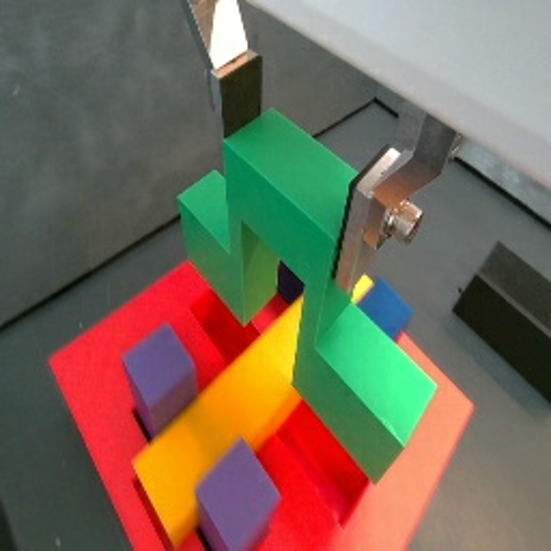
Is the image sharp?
No, it looks somewhat soft and blurry, especially toward the bottom.
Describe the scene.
Two metal gripper fingers hold a green, angular block above a red base with slots. A yellow bar and several purple or blue blocks sit in the base. The surroundings are dark grey, with a black block off to the right.
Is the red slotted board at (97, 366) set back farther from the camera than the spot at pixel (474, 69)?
yep
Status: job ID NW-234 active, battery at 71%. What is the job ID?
NW-234
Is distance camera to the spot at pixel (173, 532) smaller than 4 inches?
nope
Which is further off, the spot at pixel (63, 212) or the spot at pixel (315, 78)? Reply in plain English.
Of the spot at pixel (63, 212) and the spot at pixel (315, 78), the one sitting further away is the spot at pixel (315, 78).
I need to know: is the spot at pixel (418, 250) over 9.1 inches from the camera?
yep
